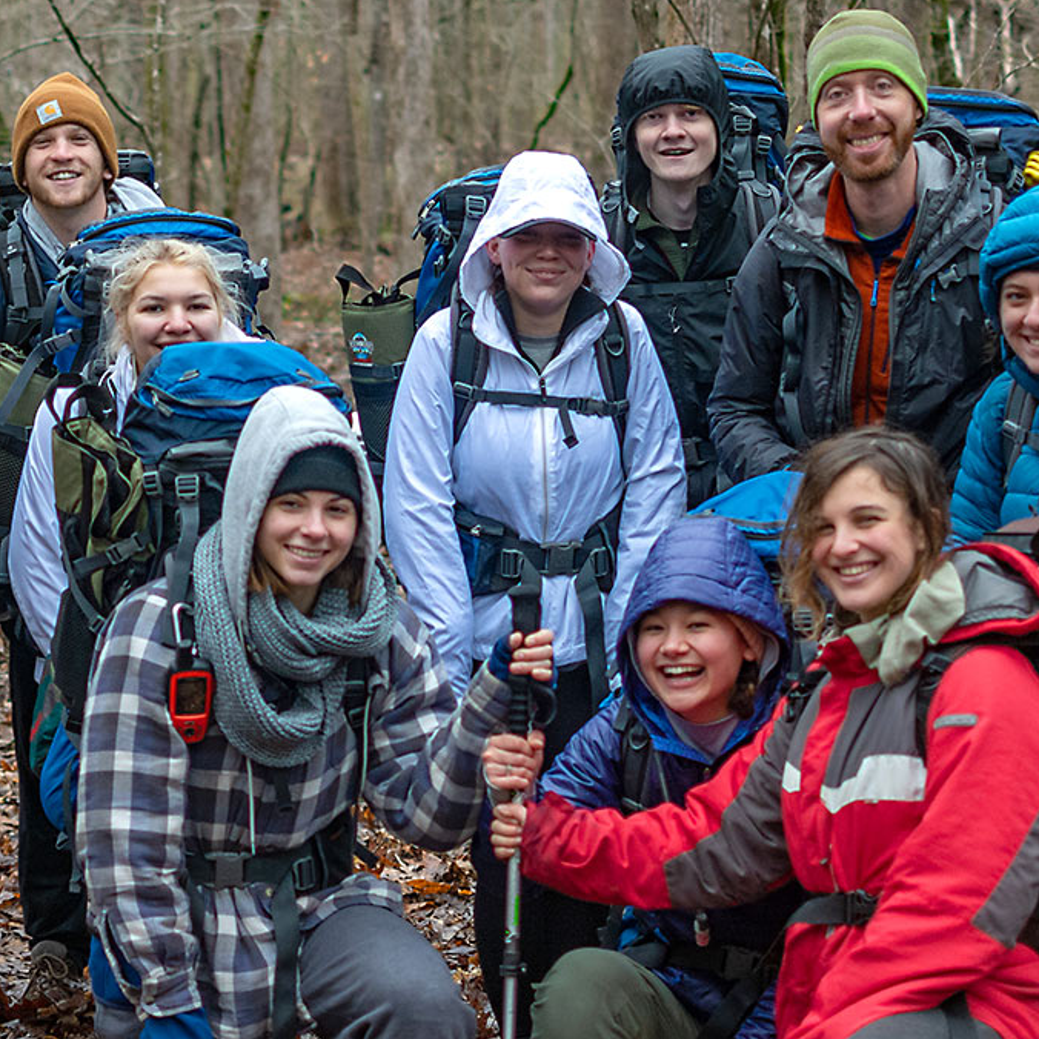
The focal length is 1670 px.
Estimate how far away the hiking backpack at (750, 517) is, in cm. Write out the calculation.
Edges: (689, 512), (788, 512)
True size ≈ 22.0 cm
Size in the image = 788 - 689 = 99 px
Distance from the camera = focal length × true size / size in the image = 1670 × 22.0 / 99 = 371.1 cm
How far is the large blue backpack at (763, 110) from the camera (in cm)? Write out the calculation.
Edges: (717, 51), (782, 182)
True size ≈ 41.6 cm
Size in the image = √((782 - 717)² + (182 - 51)²) = 146 px
Distance from the camera = focal length × true size / size in the image = 1670 × 41.6 / 146 = 475.8 cm
